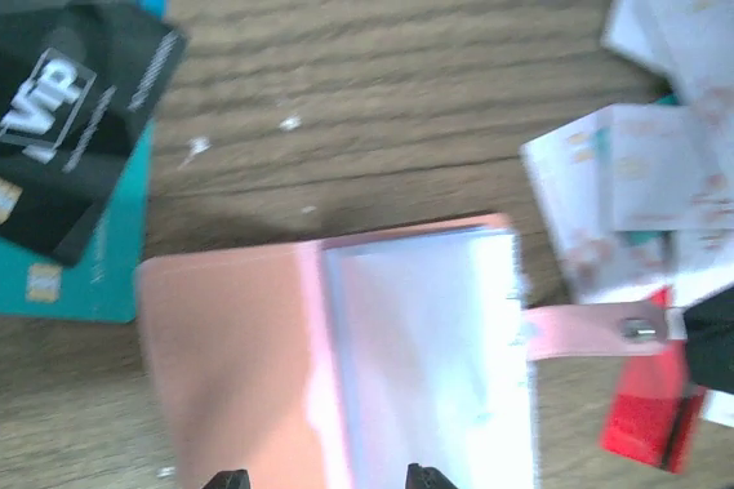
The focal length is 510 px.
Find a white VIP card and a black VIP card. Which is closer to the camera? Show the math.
White VIP card: pixel (661, 186), depth ~ 22.3 cm
Black VIP card: pixel (32, 123), depth ~ 15.2 cm
Compare the depths: 15.2 < 22.3
Answer: black VIP card
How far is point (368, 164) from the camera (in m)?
0.186
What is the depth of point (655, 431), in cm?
23.6
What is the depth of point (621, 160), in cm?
21.8
